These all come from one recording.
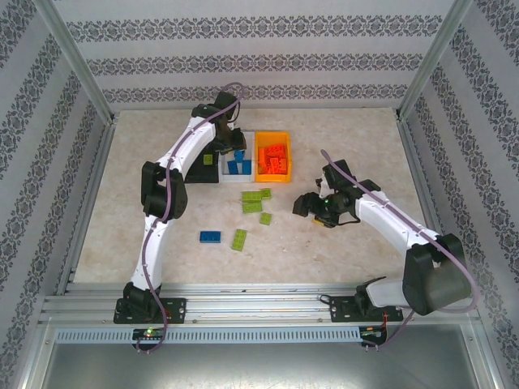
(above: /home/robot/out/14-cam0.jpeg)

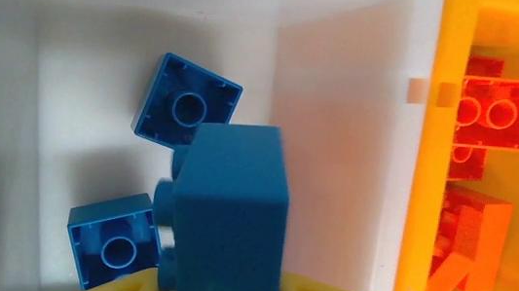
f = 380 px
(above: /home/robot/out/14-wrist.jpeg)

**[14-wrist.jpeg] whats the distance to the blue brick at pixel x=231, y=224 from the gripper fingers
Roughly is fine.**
4 cm

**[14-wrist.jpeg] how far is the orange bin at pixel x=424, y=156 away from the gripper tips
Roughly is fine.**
7 cm

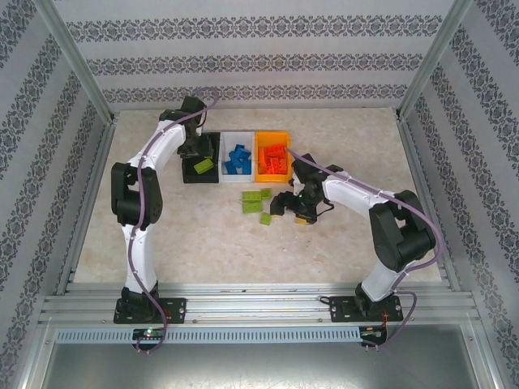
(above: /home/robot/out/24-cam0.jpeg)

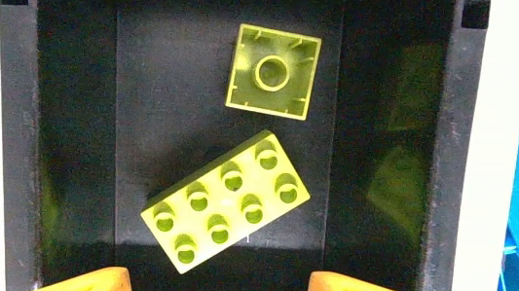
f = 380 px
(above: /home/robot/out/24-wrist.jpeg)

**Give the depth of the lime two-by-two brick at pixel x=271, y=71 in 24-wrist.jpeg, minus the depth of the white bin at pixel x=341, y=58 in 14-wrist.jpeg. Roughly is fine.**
3 cm

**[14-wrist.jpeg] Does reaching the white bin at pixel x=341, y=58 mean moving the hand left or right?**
right

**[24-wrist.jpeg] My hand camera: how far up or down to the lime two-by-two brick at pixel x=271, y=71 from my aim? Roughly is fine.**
up by 3 cm

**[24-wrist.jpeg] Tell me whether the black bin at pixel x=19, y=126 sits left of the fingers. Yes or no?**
yes

